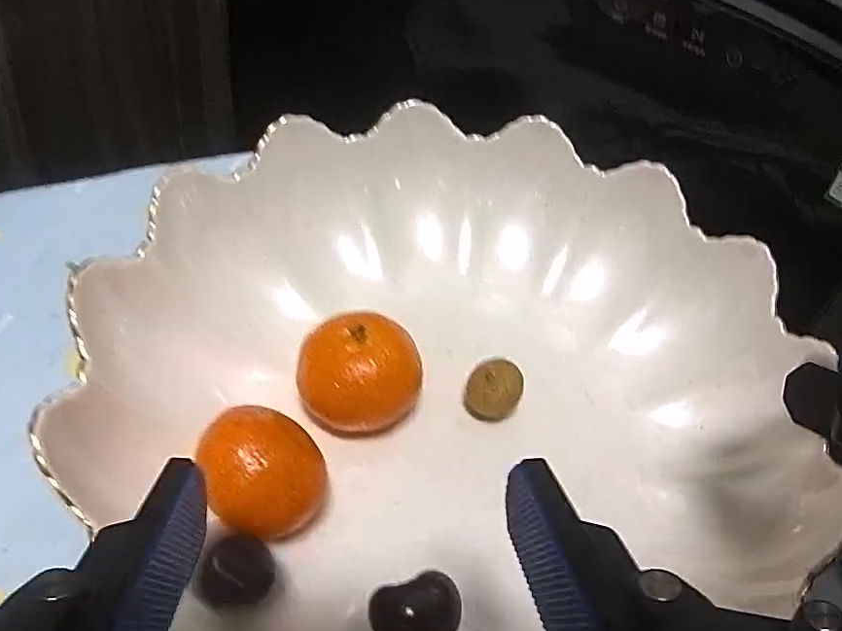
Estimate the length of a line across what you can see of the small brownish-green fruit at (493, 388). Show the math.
Physical span: about 2.6 cm
Edge pixels: (483, 421), (504, 359)
Span in the image = sqrt((504 - 483)^2 + (421 - 359)^2) = 65 px
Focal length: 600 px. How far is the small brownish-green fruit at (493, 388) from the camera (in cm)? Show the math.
Distance from the camera = focal length * physical span / span in the image = 600 * 2.6 / 65 = 24.0 cm
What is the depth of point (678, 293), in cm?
23.9
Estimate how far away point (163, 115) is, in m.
0.581
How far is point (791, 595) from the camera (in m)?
0.127
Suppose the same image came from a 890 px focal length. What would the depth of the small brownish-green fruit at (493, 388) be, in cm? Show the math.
Distance from the camera = focal length * physical span / span in the image = 890 * 2.6 / 65 = 35.6 cm
